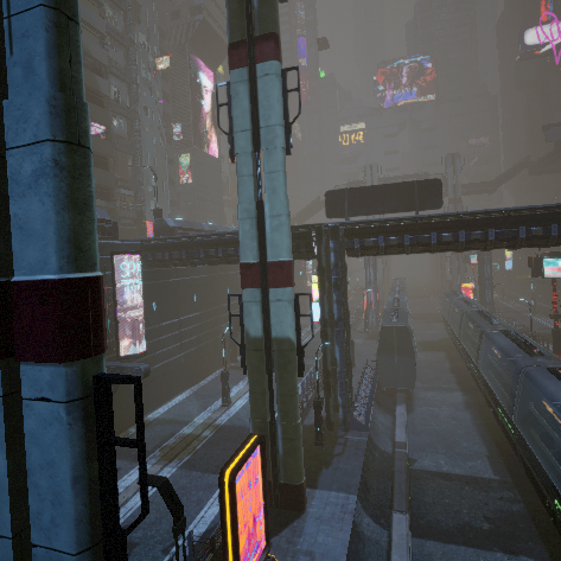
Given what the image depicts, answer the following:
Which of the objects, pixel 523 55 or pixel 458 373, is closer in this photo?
pixel 458 373

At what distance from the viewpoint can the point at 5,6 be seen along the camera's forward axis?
15.9 ft

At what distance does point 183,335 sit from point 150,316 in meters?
4.36

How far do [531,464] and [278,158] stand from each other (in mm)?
16118

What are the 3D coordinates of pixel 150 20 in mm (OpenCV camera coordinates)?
(-17128, -34004, 47557)

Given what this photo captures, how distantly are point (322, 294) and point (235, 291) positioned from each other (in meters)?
20.0

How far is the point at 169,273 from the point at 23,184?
24.5 m

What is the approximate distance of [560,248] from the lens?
57584 mm

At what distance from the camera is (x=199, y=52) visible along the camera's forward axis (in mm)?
56387

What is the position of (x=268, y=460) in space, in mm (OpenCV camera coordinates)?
(-525, 7374, 15958)

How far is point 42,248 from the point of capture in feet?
16.0

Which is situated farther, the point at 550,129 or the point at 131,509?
the point at 550,129

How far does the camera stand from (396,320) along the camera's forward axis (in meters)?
29.2

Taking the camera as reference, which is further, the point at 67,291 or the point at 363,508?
the point at 363,508

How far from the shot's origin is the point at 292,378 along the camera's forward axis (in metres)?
15.5

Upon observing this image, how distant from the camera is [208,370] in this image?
34728mm

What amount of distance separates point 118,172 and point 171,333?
24.7 m

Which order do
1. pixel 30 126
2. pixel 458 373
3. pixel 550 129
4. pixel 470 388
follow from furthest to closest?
pixel 550 129 → pixel 458 373 → pixel 470 388 → pixel 30 126

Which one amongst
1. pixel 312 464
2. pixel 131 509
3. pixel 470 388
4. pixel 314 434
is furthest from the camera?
pixel 470 388

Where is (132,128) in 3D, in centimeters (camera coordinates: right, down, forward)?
(-1684, -1722, 4166)

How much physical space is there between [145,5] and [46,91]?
55.3 meters

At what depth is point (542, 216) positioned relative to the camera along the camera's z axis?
60.9ft

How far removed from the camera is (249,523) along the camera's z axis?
15.3 metres
